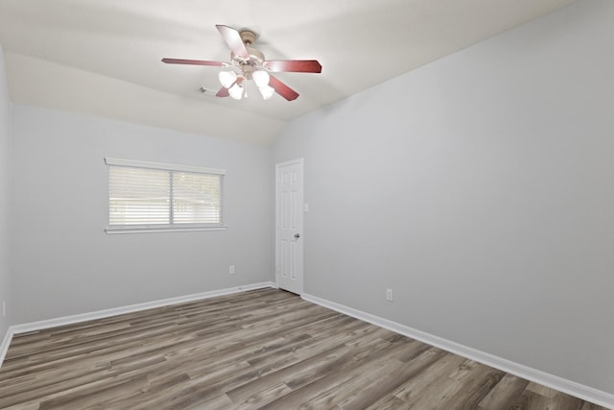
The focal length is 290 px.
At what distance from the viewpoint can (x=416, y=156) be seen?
9.96 feet

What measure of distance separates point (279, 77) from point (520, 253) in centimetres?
281

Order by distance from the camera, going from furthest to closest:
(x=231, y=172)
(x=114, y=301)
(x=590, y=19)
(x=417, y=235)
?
(x=231, y=172) → (x=114, y=301) → (x=417, y=235) → (x=590, y=19)

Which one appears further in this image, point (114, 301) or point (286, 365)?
point (114, 301)

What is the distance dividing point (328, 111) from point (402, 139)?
127 centimetres

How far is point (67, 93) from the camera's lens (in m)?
3.20

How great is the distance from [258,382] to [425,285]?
5.86ft

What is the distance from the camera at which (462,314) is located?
266cm

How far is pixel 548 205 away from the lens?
7.22 feet

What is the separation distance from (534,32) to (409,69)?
41.3 inches

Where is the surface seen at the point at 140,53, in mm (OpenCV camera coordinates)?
(-1531, -1394, 2705)

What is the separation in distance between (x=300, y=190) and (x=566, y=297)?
10.5 ft

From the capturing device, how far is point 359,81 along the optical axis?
3.29m

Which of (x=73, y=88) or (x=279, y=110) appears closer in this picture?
(x=73, y=88)

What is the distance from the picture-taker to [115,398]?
203 centimetres

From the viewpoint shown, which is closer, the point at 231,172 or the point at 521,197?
the point at 521,197

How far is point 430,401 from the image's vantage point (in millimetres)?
2006

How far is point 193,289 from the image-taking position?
4293 mm

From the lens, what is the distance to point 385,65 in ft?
9.71

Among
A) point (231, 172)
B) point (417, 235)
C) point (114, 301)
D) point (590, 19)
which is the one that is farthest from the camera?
point (231, 172)

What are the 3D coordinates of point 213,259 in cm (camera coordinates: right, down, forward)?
(-143, 84, 450)

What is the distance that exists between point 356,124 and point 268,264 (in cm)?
281

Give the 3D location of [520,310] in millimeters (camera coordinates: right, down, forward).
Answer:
(1687, 834, 2324)
